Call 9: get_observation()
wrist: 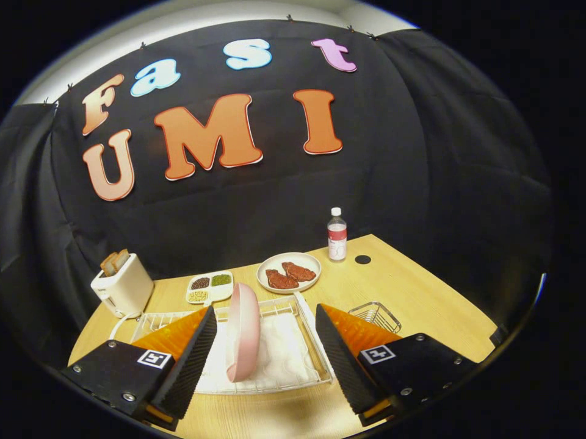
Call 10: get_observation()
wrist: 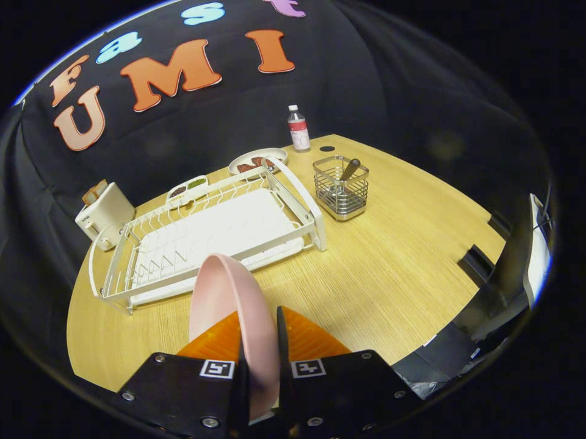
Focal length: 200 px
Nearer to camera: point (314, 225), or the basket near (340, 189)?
point (314, 225)
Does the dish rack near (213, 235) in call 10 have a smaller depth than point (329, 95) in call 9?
yes
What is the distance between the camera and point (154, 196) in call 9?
577 millimetres
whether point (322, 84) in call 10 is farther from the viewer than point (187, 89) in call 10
yes
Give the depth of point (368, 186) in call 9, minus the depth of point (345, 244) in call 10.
456 millimetres
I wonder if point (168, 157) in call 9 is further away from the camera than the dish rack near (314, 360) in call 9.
yes
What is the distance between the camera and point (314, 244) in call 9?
776 millimetres
